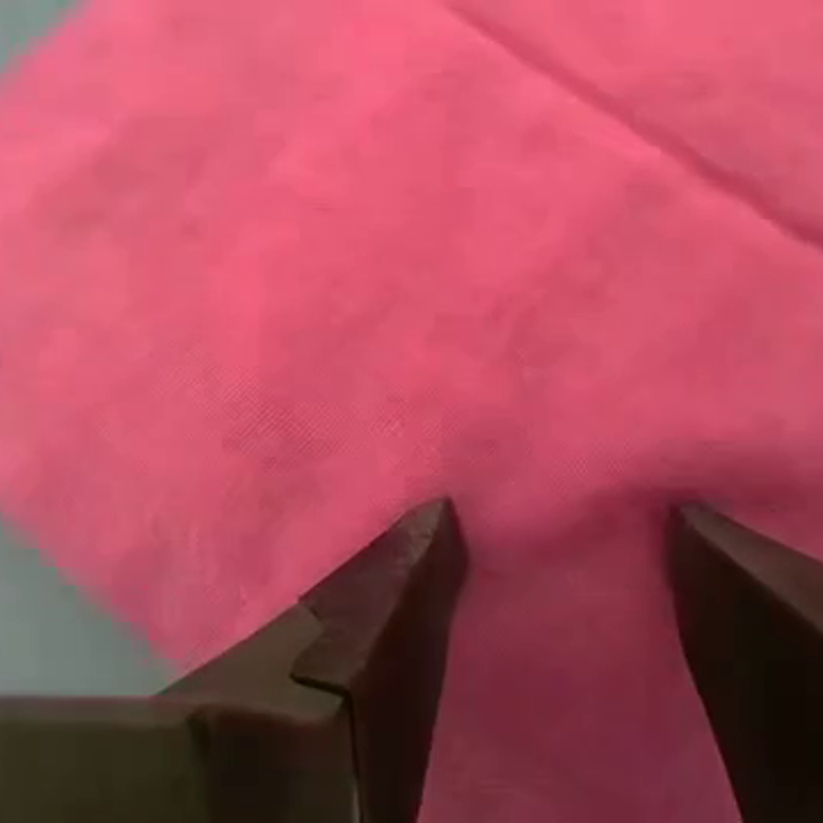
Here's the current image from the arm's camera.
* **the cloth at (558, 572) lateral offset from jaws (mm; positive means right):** +1
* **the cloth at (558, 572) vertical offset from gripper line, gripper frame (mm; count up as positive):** -3
